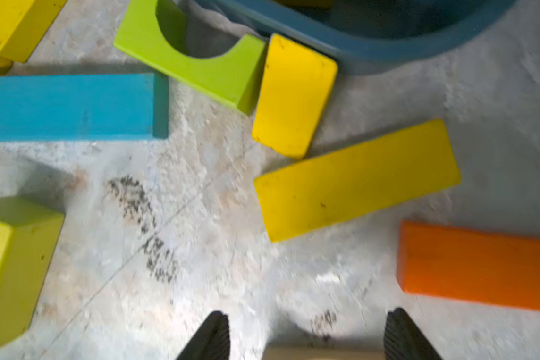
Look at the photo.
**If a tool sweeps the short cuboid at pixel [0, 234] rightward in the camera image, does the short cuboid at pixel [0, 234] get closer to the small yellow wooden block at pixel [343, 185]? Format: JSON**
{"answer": "yes"}

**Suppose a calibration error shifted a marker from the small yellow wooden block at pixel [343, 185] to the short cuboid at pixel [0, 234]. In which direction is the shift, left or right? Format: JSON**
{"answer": "left"}

